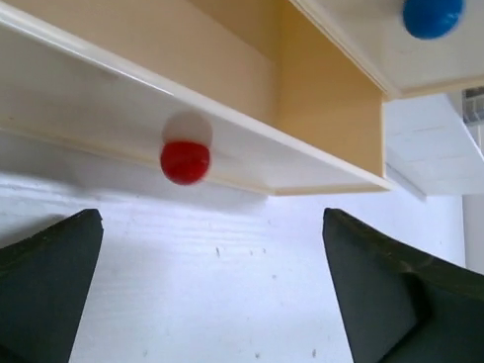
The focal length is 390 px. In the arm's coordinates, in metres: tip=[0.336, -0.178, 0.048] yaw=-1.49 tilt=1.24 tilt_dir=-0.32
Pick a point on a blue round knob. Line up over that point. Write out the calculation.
Blue round knob: at (435, 5)
Where the gripper would land: (141, 220)
Offset right in the image ≈ 0.026 m
Offset up in the image ≈ 0.067 m
Image right, in the arm's axes = (cos(yaw), sin(yaw)) = (cos(-1.49), sin(-1.49)) = (0.081, -0.997)
Image up, in the arm's axes = (-sin(yaw), cos(yaw)) = (0.997, 0.081)
Move = offset right × image right + offset up × image up = 0.026 × (0.081, -0.997) + 0.067 × (0.997, 0.081) = (0.069, -0.020) m
Target = tip + move = (0.336, -0.178) + (0.069, -0.020) = (0.405, -0.198) m
Length of the move = √(0.069² + (-0.020)²) = 0.072 m
Lined up before the move (within 0.02 m)? 0.072 ≥ 0.02, so no
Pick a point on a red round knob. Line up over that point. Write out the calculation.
Red round knob: at (185, 159)
Where the gripper would land: (141, 220)
Offset right in the image ≈ -0.012 m (measured in the arm's xy plane; from this camera angle, the point appears right of the landing spot)
Offset up in the image ≈ 0.020 m
Image right, in the arm's axes = (cos(yaw), sin(yaw)) = (cos(-1.49), sin(-1.49)) = (0.081, -0.997)
Image up, in the arm's axes = (-sin(yaw), cos(yaw)) = (0.997, 0.081)
Move = offset right × image right + offset up × image up = -0.012 × (0.081, -0.997) + 0.020 × (0.997, 0.081) = (0.019, 0.014) m
Target = tip + move = (0.336, -0.178) + (0.019, 0.014) = (0.355, -0.164) m
Length of the move = √(0.019² + 0.014²) = 0.024 m
Lined up before the move (within 0.02 m)? 0.024 ≥ 0.02, so no
